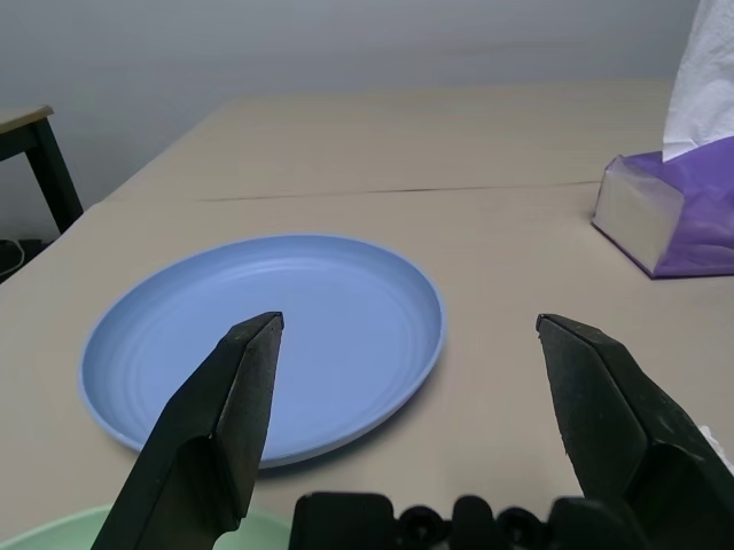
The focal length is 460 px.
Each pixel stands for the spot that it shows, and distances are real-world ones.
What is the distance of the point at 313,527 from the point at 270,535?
119 millimetres

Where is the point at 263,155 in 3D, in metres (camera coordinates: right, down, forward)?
(-0.139, -0.169, 0.605)

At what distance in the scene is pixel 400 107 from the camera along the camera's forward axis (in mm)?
829

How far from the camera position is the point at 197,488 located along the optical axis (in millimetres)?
75

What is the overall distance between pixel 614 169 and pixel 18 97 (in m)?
1.678

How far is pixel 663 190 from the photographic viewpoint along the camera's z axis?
0.974ft

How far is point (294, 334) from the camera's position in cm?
26.5

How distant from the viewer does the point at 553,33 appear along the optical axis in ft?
3.741

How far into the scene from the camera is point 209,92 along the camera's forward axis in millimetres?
1309

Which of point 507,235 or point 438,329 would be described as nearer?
point 438,329

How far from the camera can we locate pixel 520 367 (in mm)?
242

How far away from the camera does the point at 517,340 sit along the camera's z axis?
26.0cm

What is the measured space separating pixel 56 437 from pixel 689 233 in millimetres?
376

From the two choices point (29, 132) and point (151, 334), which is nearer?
point (151, 334)

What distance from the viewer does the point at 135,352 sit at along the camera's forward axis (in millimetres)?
246

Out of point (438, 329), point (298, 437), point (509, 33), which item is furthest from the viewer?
point (509, 33)

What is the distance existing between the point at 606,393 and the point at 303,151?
0.576 metres

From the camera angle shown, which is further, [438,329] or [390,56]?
[390,56]

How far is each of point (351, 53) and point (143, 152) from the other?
2.443 ft

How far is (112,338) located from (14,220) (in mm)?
1863

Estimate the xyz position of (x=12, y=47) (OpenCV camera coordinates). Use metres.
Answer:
(-1.013, -0.667, 1.272)

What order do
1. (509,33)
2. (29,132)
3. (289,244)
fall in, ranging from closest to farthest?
(289,244) → (29,132) → (509,33)

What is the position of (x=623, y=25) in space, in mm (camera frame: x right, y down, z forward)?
(651, -646, 1121)
